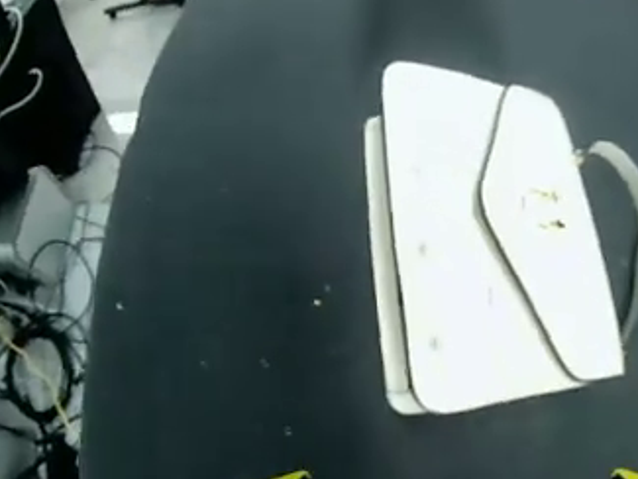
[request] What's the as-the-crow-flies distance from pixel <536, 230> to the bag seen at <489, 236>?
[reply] 3.0 centimetres
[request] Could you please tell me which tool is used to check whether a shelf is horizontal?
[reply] A spirit level
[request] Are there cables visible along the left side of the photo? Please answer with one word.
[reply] Yes
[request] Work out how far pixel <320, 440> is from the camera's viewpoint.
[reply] 20.8 centimetres
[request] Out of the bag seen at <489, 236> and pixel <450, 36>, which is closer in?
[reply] The bag seen at <489, 236>
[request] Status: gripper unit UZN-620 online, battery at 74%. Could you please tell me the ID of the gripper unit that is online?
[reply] The gripper unit that is online is UZN-620.
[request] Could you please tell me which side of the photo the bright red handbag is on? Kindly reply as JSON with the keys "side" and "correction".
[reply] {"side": "right", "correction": "The handbag is white, not bright red."}
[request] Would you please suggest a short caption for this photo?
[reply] White handbag on a dark table
